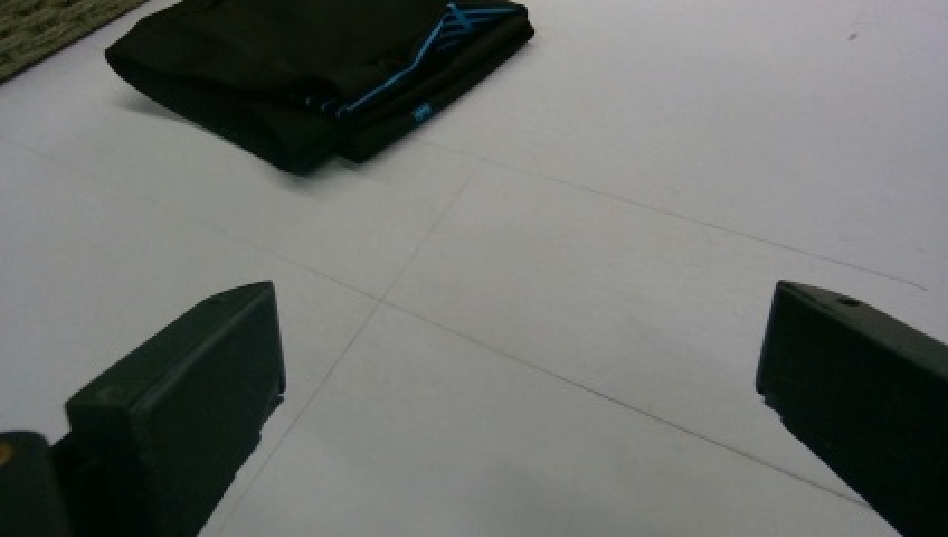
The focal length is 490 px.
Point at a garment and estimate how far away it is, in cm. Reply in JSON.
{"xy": [302, 77], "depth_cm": 23.4}
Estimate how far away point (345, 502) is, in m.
0.156
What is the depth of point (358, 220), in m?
0.229
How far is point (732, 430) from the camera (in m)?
0.162
